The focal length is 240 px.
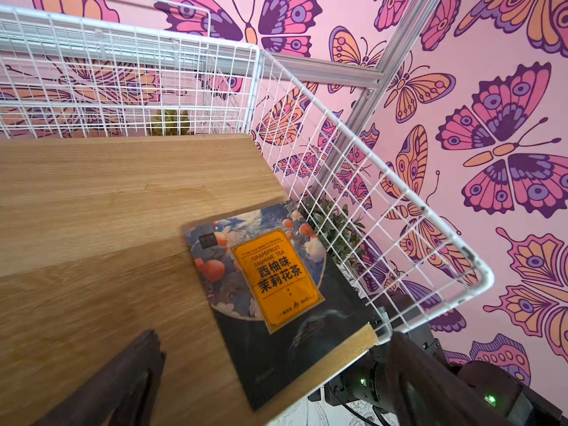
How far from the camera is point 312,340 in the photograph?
0.120m

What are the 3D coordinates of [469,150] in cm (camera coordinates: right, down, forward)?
(34.1, -10.8, 45.2)

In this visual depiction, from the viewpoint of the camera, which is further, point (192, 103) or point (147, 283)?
point (192, 103)

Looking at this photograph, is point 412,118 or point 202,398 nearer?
point 202,398

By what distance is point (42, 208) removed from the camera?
120 millimetres

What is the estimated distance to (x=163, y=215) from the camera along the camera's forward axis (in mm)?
141

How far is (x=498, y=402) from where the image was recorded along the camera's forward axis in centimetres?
21.4

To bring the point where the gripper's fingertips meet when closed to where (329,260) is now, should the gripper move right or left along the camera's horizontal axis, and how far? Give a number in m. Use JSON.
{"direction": "right", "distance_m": 0.032}

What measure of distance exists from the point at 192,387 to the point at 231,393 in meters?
0.016

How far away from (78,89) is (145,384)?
402 mm

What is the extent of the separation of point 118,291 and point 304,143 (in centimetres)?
56.7

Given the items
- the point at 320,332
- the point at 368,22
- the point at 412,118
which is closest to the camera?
the point at 320,332

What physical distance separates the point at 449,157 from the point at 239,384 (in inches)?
21.20

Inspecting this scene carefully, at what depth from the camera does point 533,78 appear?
1.220 ft

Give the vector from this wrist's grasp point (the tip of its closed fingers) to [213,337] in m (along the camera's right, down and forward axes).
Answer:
(-0.029, 0.005, 0.014)

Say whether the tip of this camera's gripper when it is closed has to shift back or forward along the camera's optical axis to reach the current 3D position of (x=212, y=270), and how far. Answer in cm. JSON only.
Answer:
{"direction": "forward", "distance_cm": 3.2}

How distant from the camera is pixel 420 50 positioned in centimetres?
48.7

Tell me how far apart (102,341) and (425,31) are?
2.111 feet

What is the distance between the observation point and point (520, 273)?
1.394 ft

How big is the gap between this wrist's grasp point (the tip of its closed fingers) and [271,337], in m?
0.021

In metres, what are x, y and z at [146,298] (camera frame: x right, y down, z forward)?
(-0.065, 0.038, 0.111)

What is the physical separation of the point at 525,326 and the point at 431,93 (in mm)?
430

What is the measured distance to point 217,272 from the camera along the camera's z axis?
0.421ft

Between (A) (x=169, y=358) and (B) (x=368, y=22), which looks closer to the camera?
(A) (x=169, y=358)

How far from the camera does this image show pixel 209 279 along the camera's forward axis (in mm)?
125

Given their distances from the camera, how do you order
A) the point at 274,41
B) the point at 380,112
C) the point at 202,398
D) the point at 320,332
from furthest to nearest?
the point at 380,112
the point at 274,41
the point at 320,332
the point at 202,398

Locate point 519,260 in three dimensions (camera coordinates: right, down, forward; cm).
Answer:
(39.9, 7.5, 42.3)
